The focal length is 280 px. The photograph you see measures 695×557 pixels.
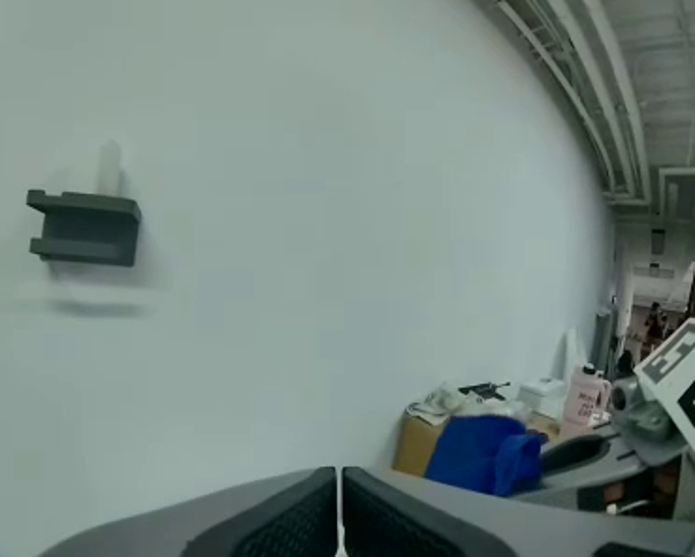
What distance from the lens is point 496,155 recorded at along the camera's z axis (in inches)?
41.51

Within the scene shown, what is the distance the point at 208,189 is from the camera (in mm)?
496

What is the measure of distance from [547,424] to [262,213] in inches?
43.46

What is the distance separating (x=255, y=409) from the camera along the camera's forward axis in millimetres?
539

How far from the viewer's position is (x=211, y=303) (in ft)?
1.642

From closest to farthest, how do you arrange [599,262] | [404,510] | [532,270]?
1. [404,510]
2. [532,270]
3. [599,262]

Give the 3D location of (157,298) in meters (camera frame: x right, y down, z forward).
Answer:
(-0.334, 0.025, 0.446)

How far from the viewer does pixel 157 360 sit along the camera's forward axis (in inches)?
17.30

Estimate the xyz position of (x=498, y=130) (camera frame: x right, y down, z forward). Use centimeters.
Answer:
(61.2, -62.9, 107.1)

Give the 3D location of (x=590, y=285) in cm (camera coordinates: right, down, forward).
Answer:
(216.8, -2.5, 212.2)

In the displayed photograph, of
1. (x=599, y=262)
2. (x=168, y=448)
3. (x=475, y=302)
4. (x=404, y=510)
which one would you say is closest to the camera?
(x=404, y=510)

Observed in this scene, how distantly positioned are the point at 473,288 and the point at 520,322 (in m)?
0.476

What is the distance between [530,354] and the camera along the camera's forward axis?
1326 mm

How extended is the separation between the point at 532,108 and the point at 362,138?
4.167ft

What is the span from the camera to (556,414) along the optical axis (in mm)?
897

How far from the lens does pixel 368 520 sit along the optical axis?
2.93 inches

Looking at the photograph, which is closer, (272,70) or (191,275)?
(191,275)

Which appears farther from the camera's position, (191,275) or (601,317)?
(601,317)

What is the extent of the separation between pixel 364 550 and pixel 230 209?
0.552 meters

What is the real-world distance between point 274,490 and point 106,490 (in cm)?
61.1

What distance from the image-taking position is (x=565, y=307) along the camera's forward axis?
65.76 inches

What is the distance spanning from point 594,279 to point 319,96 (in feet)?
9.424
